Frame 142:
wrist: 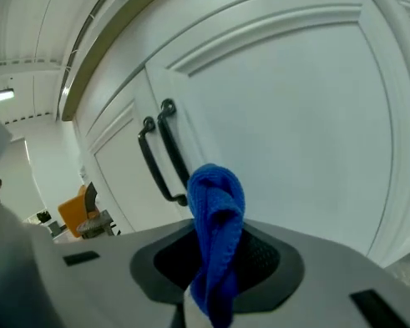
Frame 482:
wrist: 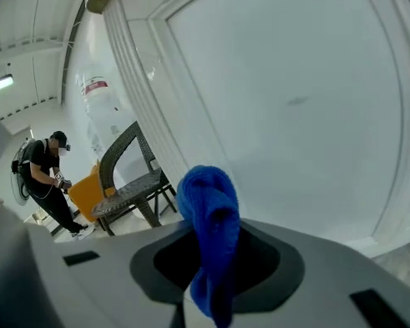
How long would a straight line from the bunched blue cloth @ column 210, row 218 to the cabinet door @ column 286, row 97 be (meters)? ~0.111 m.
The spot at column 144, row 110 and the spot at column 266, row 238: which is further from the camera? The spot at column 144, row 110.
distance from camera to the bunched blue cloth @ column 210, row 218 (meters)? ~0.080 m.
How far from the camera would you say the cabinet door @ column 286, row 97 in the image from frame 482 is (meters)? ~0.084 m.
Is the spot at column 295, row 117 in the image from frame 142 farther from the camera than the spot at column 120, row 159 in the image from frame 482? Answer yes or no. No.
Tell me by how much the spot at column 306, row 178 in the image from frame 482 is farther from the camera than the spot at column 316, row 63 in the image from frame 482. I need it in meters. ~0.051 m.
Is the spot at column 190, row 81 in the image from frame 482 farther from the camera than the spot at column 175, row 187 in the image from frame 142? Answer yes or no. No.
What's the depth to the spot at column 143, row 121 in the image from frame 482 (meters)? ~0.162 m.
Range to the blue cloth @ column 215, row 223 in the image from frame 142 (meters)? ~0.083 m.
